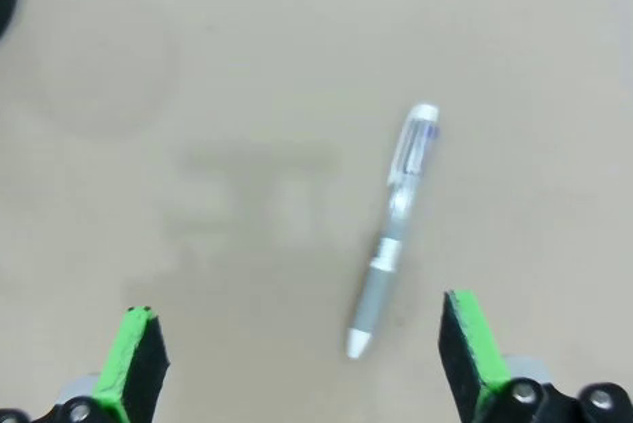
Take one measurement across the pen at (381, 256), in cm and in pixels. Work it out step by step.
Physical size: about 14.9 cm
Endpoints: (351, 358), (427, 104)
Apparent size = sqrt((427 - 351)^2 + (358 - 104)^2) = 265 px
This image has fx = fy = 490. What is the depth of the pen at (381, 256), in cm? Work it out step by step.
Distance = focal length * physical size / apparent size = 490 * 14.9 / 265 = 27.6 cm
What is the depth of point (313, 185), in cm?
26.2
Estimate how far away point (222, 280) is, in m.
0.255
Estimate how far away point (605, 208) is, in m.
0.287
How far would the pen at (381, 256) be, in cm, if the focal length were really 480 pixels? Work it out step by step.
Distance = focal length * physical size / apparent size = 480 * 14.9 / 265 = 27.0 cm
